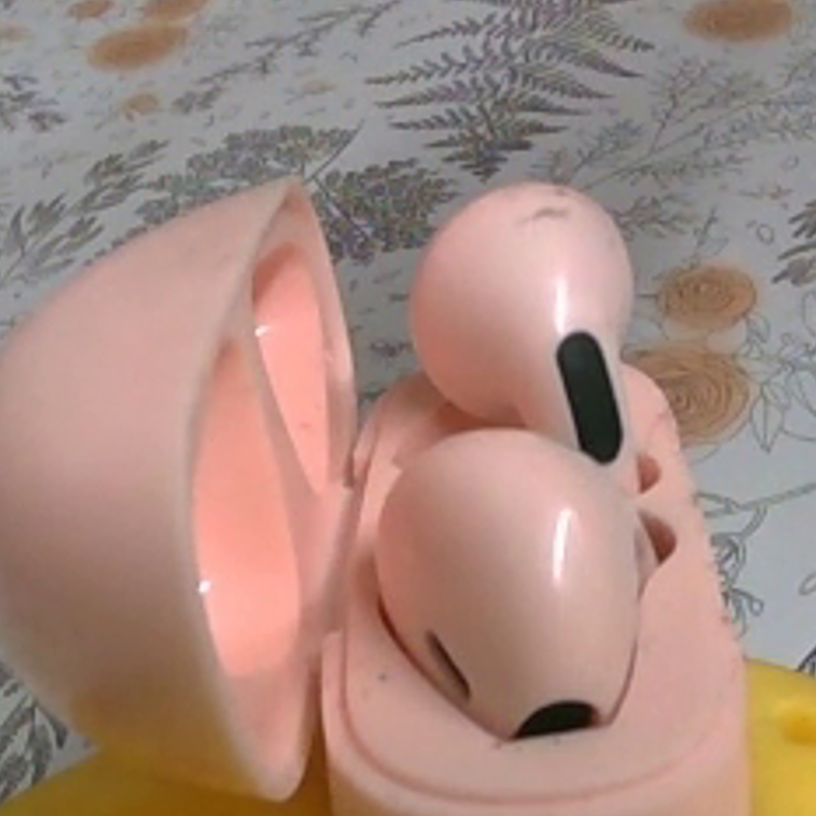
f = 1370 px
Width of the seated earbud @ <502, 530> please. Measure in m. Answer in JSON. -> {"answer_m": 0.012}
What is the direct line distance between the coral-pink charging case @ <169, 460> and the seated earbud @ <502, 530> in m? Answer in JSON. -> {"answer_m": 0.015}
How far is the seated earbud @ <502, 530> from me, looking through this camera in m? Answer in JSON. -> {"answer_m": 0.063}
